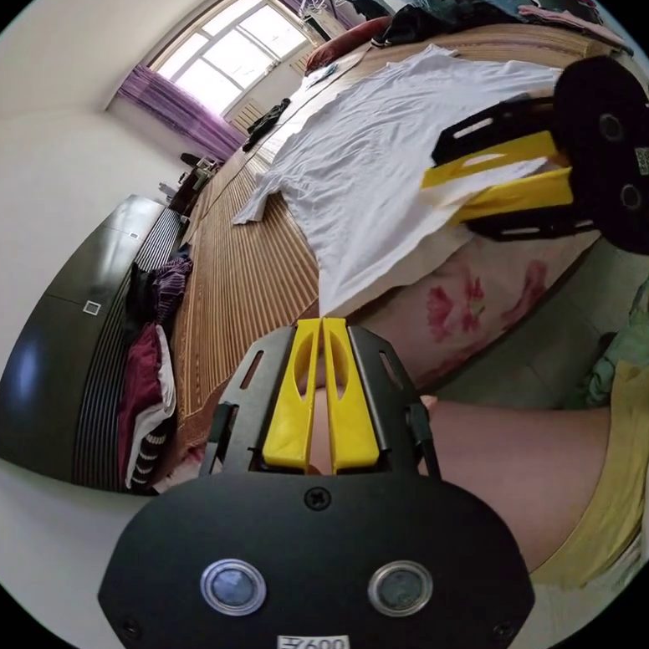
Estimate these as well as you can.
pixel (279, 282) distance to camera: 0.43 m
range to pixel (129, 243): 1.43 m
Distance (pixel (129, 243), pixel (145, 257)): 0.21 m
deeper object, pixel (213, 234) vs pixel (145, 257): pixel (145, 257)
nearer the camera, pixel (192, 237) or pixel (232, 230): pixel (232, 230)
